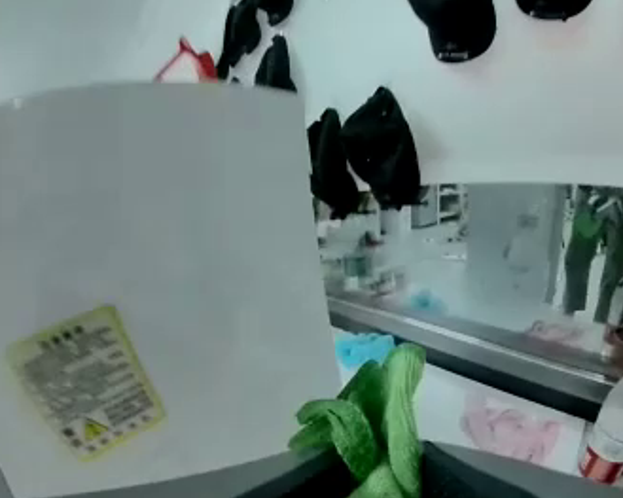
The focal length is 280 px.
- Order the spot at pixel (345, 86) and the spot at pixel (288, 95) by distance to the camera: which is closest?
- the spot at pixel (288, 95)
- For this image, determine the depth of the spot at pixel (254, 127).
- 159 millimeters
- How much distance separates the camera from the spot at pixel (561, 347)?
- 424 millimeters
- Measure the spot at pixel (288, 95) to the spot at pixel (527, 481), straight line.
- 211 millimeters
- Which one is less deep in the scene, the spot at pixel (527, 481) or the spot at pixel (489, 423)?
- the spot at pixel (527, 481)
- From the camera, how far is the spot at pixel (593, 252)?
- 361 millimeters
